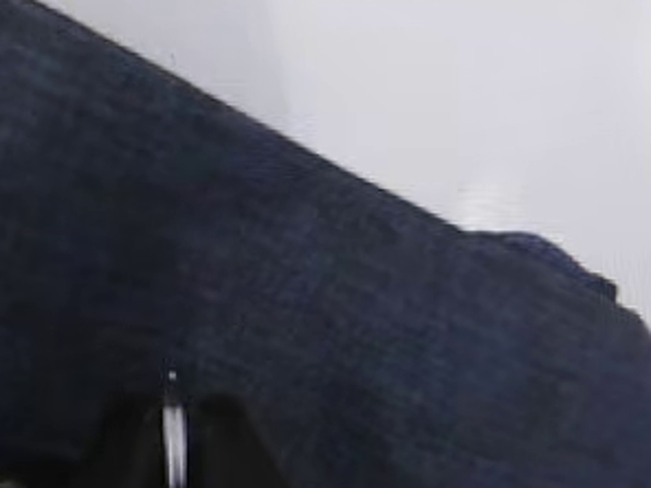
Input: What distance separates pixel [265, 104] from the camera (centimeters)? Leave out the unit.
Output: 32.5
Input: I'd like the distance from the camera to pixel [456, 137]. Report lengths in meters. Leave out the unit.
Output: 0.346
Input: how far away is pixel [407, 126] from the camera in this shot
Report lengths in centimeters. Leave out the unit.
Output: 34.1
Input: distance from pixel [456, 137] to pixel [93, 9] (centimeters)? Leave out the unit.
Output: 11.9
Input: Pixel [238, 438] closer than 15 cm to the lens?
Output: yes
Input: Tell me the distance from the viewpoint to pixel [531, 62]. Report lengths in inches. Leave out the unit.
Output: 14.1
